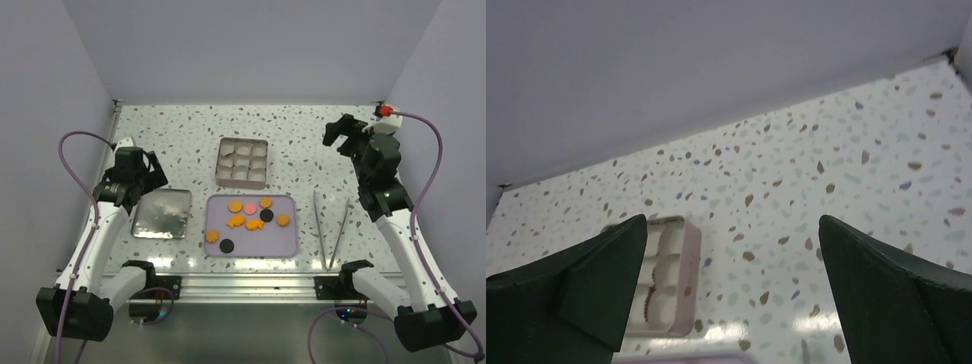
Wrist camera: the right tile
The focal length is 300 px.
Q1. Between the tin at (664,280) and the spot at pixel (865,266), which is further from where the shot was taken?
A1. tin at (664,280)

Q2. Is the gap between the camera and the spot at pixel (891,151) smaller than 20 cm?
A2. nope

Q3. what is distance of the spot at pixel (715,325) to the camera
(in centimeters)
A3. 44.8

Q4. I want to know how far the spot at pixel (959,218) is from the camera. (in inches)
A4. 16.0

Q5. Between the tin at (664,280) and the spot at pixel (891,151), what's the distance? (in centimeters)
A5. 42.3

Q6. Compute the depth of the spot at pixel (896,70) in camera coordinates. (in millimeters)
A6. 562

